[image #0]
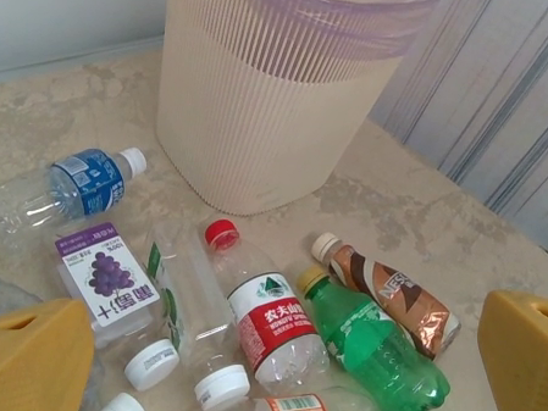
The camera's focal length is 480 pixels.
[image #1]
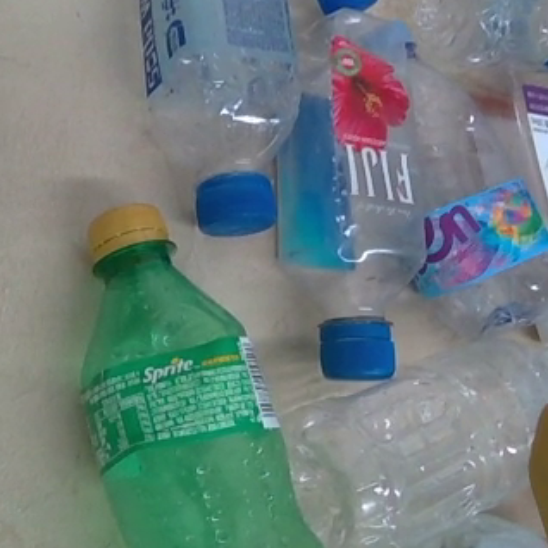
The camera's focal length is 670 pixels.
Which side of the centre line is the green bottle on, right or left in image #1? left
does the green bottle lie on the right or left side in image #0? right
